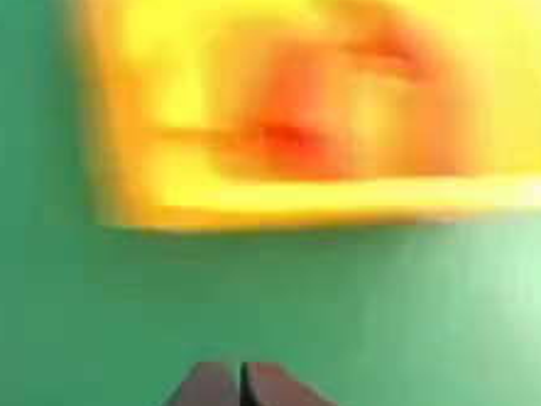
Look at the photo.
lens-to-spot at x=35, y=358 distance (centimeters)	20.6
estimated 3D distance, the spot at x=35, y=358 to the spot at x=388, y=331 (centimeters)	11.9
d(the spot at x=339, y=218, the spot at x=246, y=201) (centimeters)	9.1
